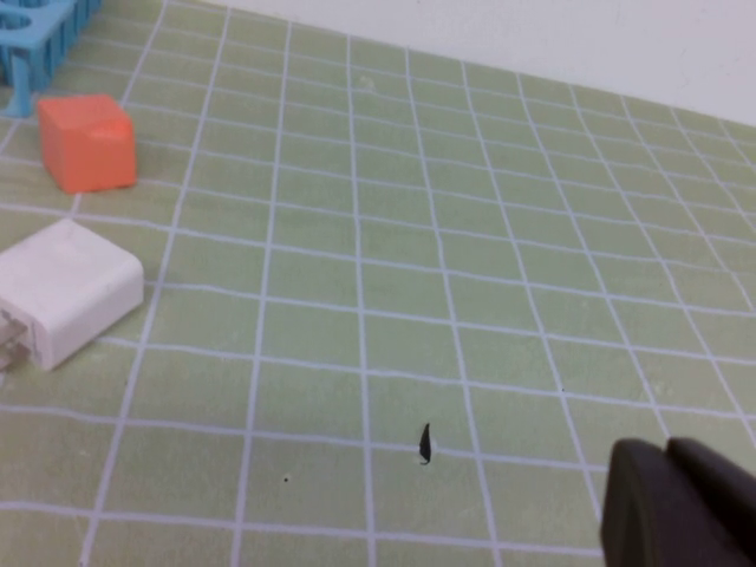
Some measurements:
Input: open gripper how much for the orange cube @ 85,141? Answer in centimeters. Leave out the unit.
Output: 5.0
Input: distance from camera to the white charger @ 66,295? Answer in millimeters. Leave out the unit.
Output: 282
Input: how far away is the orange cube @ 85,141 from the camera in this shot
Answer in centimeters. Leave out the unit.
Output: 35.4
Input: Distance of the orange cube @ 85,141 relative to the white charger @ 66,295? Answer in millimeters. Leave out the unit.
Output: 107
